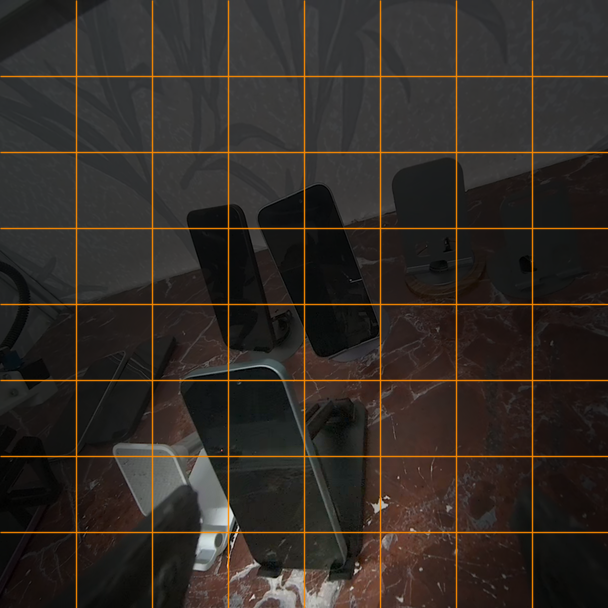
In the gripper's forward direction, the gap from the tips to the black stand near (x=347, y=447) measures 15.1 centimetres.
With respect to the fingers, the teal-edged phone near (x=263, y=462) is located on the left.
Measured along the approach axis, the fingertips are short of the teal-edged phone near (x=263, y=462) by 8.7 centimetres.
